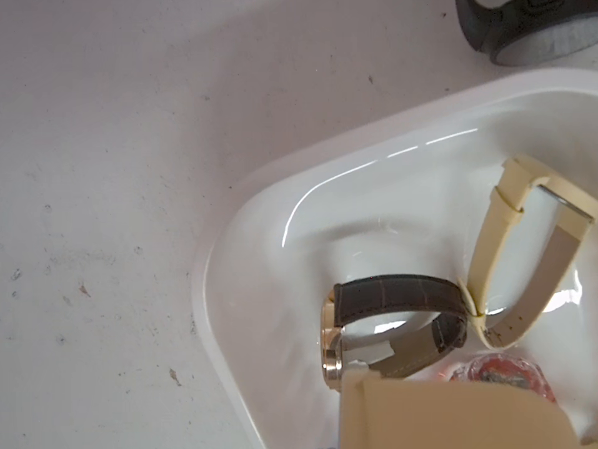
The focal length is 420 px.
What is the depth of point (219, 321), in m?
0.150
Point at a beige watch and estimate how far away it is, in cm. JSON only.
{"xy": [525, 174], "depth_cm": 15.5}
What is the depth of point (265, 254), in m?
0.199
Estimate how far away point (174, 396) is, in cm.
23.9
